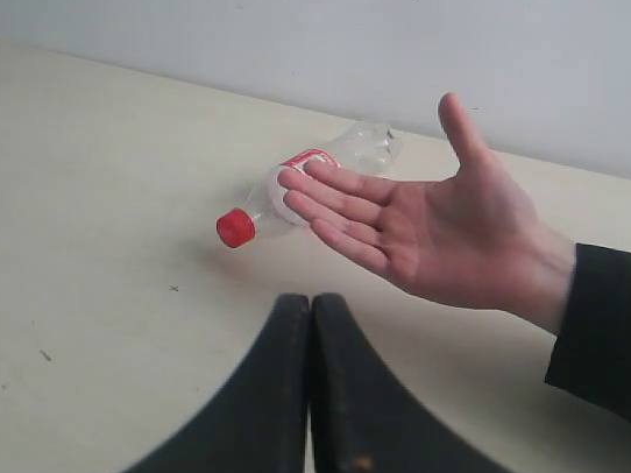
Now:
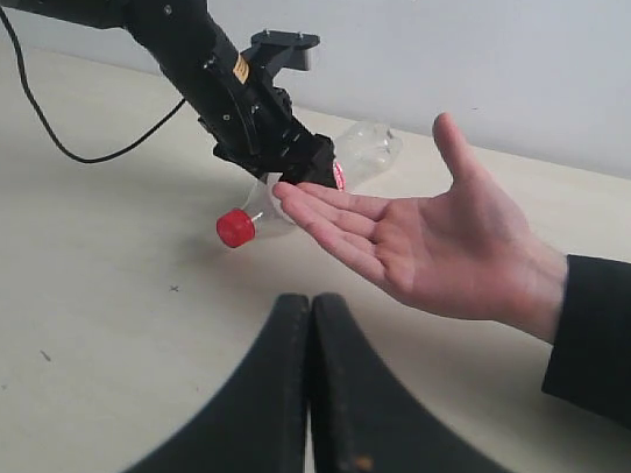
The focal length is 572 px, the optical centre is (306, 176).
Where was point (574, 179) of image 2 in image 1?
[575, 179]
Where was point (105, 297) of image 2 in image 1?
[105, 298]
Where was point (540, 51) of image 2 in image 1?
[541, 51]
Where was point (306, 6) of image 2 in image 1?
[307, 6]
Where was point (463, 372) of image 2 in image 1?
[465, 372]
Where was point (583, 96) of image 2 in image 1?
[584, 95]
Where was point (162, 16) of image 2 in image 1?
moved
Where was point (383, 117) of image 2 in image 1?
[384, 117]
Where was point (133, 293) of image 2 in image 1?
[133, 293]
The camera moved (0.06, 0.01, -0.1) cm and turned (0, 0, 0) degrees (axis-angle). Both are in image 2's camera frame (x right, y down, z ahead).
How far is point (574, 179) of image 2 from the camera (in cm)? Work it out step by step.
Same point in image 1: (575, 179)
Lens distortion: small
With the camera's turn undone = (575, 179) rotated by (0, 0, 0) degrees = (575, 179)
Shift in x = 575 − 574 = 1 px, too small to triangulate
Depth by eye ≈ 65.7 cm
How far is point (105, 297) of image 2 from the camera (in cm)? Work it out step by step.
Same point in image 1: (105, 298)
Lens distortion: small
With the camera's turn undone = (105, 298) rotated by (0, 0, 0) degrees = (105, 298)
Shift in y = 298 − 297 = 1 px, too small to triangulate
Depth by eye ≈ 47.0 cm
